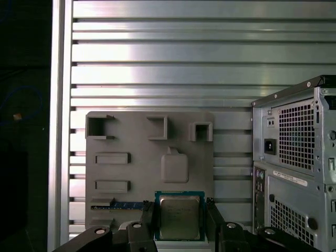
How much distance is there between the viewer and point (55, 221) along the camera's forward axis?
35.8cm

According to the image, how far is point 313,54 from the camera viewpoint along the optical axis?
36.4 centimetres

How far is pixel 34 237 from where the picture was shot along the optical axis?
1.18 m

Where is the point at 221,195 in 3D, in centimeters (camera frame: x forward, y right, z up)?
(35.7, 9.1, -11.6)

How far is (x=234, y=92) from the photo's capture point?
363 millimetres

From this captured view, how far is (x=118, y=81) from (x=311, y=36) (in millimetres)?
352

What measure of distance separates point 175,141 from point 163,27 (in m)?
0.20

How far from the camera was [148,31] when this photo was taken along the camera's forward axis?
1.204ft

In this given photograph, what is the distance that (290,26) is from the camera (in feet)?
1.20

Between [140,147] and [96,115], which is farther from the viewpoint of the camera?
[140,147]

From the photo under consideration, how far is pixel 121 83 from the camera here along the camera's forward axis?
365 millimetres

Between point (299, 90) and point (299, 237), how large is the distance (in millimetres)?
160

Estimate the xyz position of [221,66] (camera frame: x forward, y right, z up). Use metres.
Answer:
(0.364, 0.094, 0.109)

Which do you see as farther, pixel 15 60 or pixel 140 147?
pixel 15 60

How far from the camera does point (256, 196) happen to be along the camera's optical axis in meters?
0.34

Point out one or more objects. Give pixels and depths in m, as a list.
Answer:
- tray (149, 157): 0.354 m
- memory stick (118, 205): 0.337 m
- cpu (179, 216): 0.148 m

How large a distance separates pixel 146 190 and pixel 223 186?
132mm

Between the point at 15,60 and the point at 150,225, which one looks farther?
the point at 15,60
